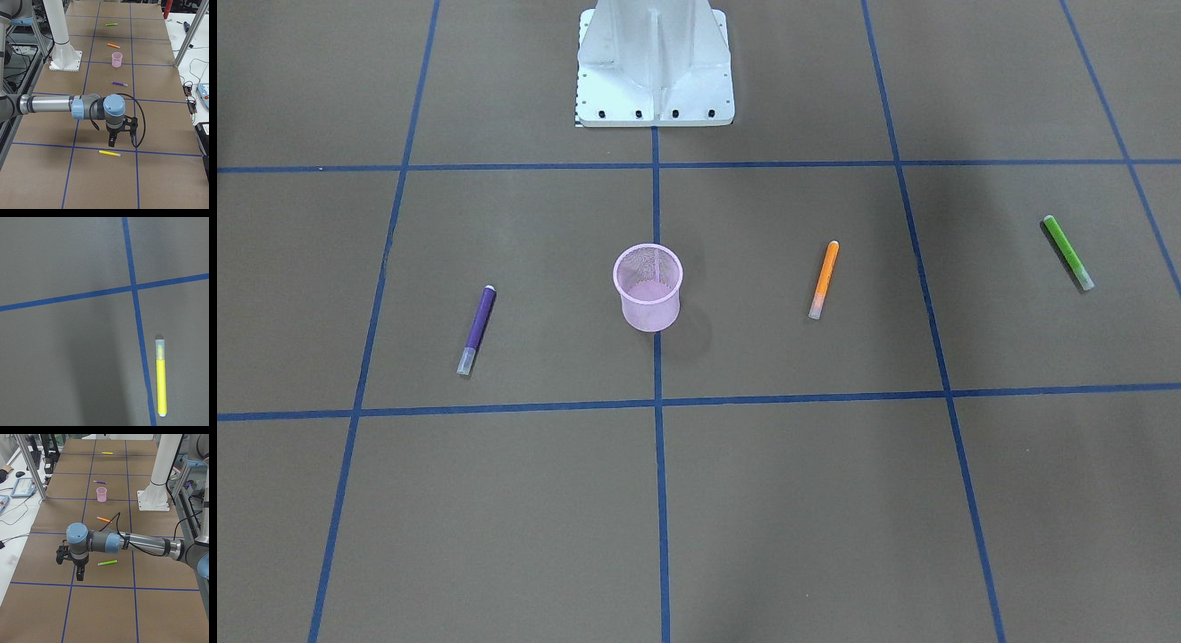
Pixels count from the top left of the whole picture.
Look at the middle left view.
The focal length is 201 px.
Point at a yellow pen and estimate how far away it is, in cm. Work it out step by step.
Pixel: (162, 376)
Edge pixels: (159, 338), (162, 416)
Span in the image = √((162 - 159)² + (416 - 338)²) = 78 px
Real span ≈ 14.0 cm
Depth = focal length · real span / span in the image = 201 · 14.0 / 78 = 36.1 cm
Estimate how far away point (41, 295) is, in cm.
38.0
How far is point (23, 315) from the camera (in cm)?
38.3
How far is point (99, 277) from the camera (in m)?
0.374
